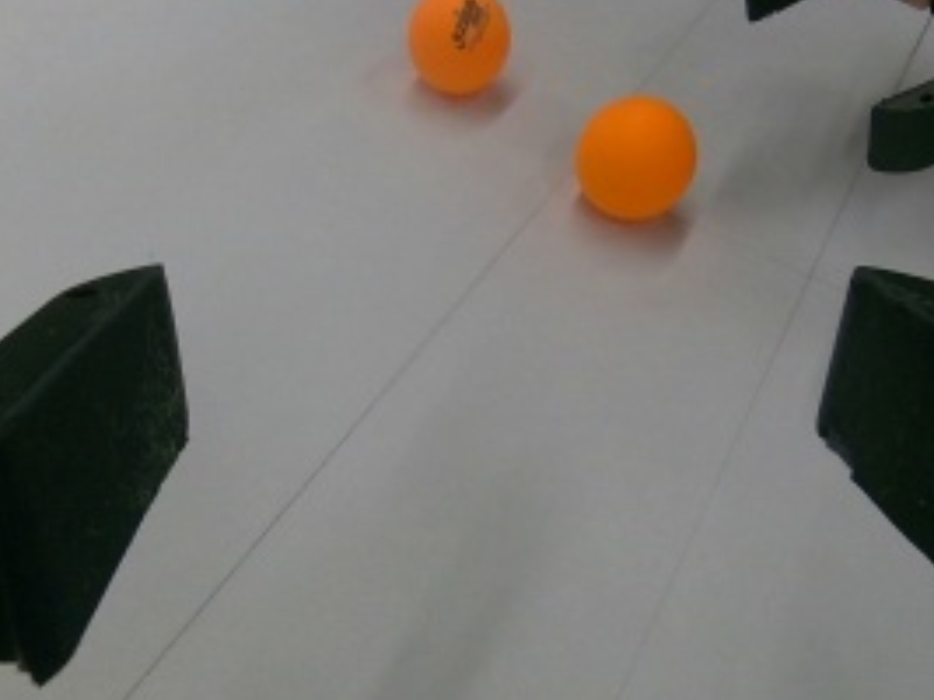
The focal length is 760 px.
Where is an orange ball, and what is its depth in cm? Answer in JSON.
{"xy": [456, 26], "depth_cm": 27.7}
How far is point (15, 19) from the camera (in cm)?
32.0
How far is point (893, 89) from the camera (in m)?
0.33
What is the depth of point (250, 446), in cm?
20.4
